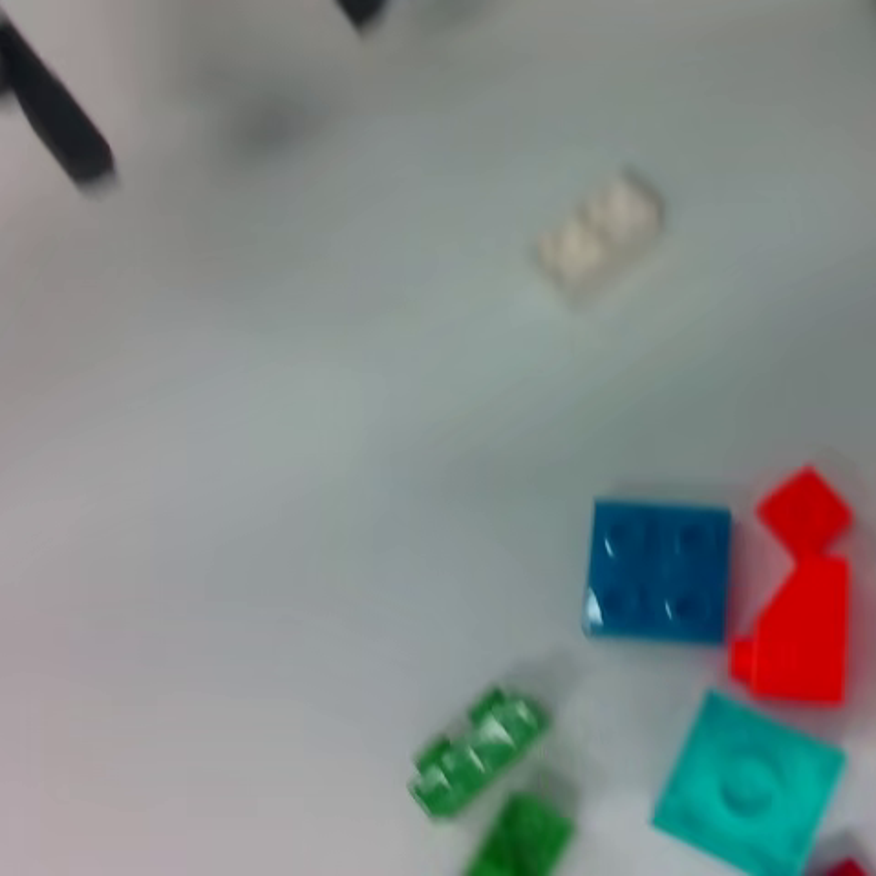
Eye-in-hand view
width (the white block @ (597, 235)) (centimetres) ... 1.9
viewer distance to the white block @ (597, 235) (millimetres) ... 276
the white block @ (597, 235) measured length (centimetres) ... 3.7
